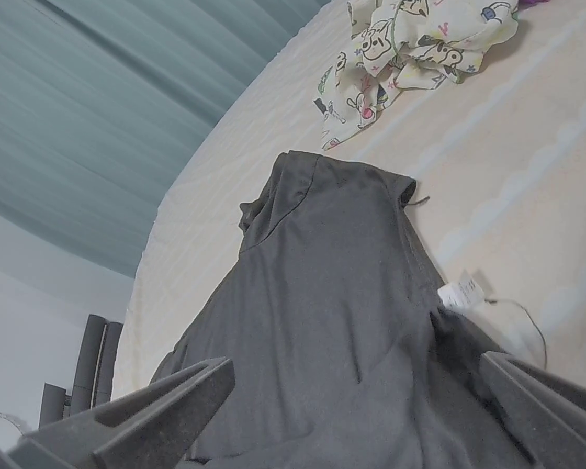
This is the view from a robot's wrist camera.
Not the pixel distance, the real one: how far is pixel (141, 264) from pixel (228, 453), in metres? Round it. Around 1.11 metres.
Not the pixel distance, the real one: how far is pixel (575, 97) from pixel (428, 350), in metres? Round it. Around 0.21 metres.
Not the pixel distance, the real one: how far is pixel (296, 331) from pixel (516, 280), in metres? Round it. Around 0.19 metres.
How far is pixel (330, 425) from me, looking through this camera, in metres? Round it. 0.16 metres, roughly.
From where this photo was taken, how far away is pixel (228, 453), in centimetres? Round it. Roughly 24 centimetres.
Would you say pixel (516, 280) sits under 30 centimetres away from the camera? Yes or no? yes
